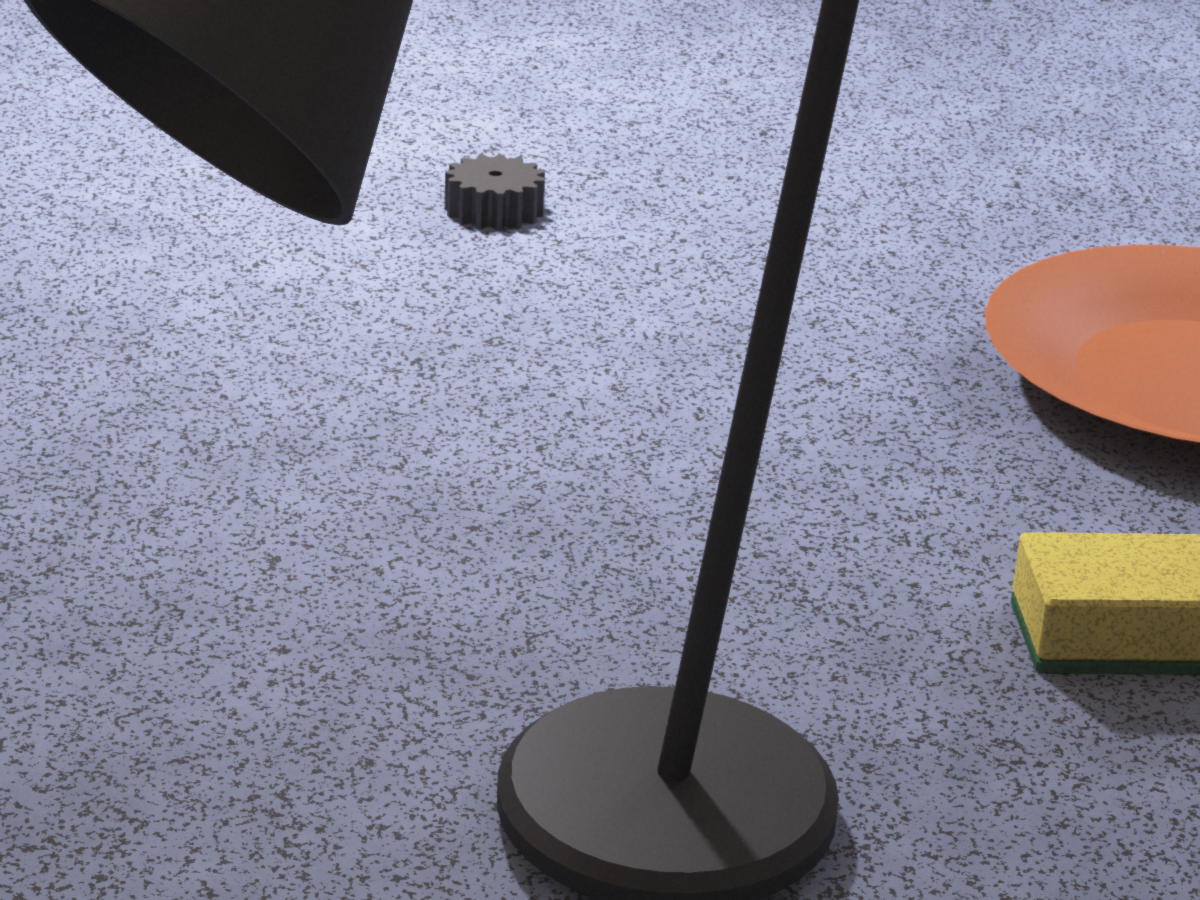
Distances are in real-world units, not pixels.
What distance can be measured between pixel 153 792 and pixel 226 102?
1.108 feet

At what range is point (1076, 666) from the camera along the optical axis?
1076 mm

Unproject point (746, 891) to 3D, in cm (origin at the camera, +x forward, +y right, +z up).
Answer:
(92.9, 5.1, -15.3)

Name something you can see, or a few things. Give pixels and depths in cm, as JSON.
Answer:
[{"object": "gear", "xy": [494, 192], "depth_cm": 142.0}]

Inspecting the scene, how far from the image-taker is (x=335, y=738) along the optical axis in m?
1.015

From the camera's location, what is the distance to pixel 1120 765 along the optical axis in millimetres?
1024

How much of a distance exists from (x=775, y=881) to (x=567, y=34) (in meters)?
0.870

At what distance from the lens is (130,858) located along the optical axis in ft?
3.100

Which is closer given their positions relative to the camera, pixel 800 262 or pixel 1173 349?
pixel 800 262

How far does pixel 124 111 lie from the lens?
1.548m

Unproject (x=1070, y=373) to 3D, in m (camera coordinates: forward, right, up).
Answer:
(1.301, 0.228, 0.037)

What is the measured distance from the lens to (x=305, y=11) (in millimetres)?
654

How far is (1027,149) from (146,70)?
3.023 feet

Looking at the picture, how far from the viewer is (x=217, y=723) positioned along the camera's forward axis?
1019mm

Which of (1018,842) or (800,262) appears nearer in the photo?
(800,262)

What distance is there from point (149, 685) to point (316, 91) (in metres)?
0.438

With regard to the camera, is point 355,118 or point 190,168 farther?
point 190,168

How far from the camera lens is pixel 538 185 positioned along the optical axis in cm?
143.7
